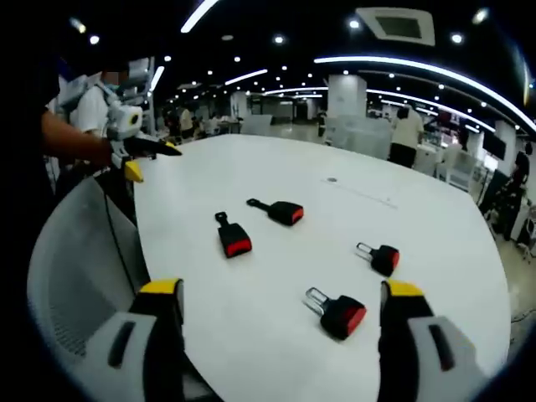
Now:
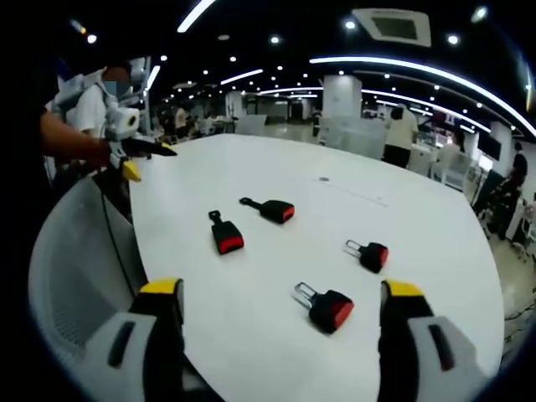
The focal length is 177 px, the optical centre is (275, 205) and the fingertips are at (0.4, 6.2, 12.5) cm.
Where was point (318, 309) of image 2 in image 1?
[330, 315]
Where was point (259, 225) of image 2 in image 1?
[267, 227]
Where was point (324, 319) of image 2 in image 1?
[336, 325]
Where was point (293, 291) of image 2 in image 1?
[304, 297]
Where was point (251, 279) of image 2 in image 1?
[259, 283]
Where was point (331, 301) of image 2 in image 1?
[344, 307]
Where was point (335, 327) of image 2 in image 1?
[347, 333]
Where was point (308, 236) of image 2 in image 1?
[318, 238]
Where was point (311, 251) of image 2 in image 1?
[322, 254]
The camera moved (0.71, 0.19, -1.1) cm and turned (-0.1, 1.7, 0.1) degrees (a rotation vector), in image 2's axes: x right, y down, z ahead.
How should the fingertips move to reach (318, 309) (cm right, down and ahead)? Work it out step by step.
Same point in image 1: (330, 315)
Lens distortion: too large to triangulate
Depth by eye ≈ 19.1 cm
Right of the camera ≈ 5.5 cm
Down from the camera ≈ 13.2 cm
Offset = (right, down, depth) − fingertips = (5.5, 13.2, 19.1) − (0.4, 6.2, 12.5) = (5.1, 7.0, 6.6) cm
Between the fingers? no
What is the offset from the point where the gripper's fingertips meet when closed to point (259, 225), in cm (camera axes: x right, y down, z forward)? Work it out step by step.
Same point in image 1: (267, 227)
Lens distortion: small
Without the rotation = (267, 227) rotated by (0.1, -1.7, -0.1) degrees = (262, 227)
Parallax in x = 262 − 259 = 3 px, too small to triangulate
Depth by eye ≈ 38.5 cm
Right of the camera ≈ -3.5 cm
Down from the camera ≈ 4.5 cm
Offset = (right, down, depth) − fingertips = (-3.5, 4.5, 38.5) − (0.4, 6.2, 12.5) = (-3.9, -1.7, 26.0) cm
Between the fingers? no
